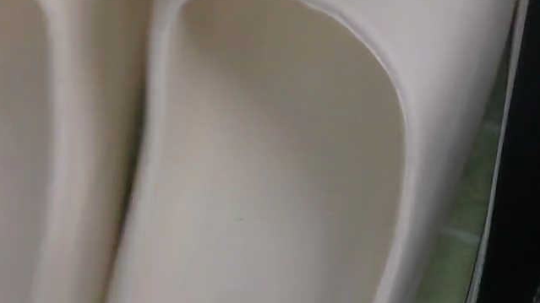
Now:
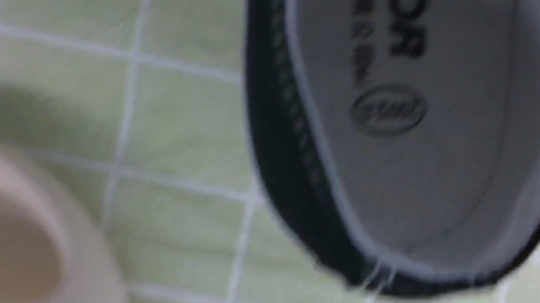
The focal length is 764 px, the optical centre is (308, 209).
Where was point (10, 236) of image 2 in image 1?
out of view
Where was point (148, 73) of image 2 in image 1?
out of view
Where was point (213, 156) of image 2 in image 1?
out of view
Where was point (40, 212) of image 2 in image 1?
out of view
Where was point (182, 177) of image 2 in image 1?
out of view
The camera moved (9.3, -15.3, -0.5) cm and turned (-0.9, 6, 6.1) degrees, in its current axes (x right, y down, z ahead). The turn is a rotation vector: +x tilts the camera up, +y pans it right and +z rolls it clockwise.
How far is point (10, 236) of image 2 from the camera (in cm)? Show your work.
Same point in image 1: out of view, so can't triangulate
Estimated depth ≈ 25.0 cm
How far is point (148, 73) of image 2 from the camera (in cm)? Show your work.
Same point in image 1: out of view, so can't triangulate
Estimated depth ≈ 27.6 cm
